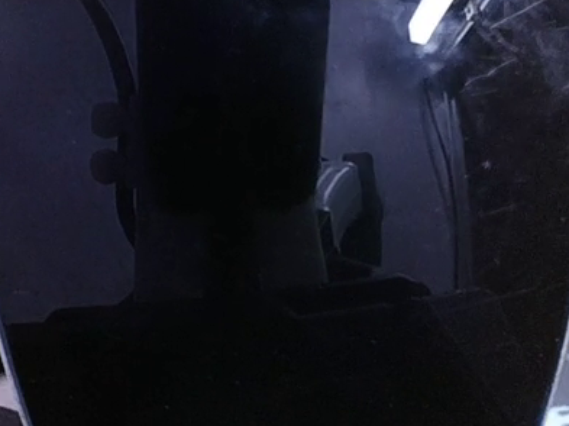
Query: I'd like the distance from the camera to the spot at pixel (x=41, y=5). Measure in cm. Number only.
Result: 4.3
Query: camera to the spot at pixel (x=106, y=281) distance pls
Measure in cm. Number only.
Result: 5.1
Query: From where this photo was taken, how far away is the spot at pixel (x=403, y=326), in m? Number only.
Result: 0.055
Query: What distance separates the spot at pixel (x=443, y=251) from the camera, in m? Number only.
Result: 0.053
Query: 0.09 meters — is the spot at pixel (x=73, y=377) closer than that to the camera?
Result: yes
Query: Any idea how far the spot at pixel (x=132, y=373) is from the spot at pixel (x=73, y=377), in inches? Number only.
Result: 0.3
